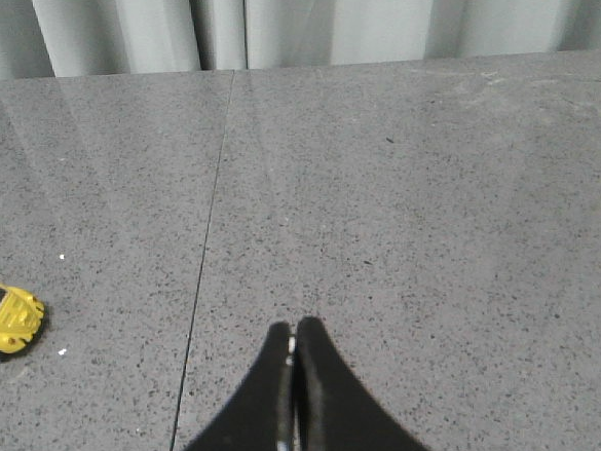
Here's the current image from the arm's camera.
measured depth of the point at (111, 215): 16.7 in
the point at (323, 288) camera distance: 14.0 in
sensor-to-point at (367, 382) distance: 11.7 in
the point at (46, 45) range from camera: 24.8 in
the point at (113, 126) z distance from camera: 21.3 in
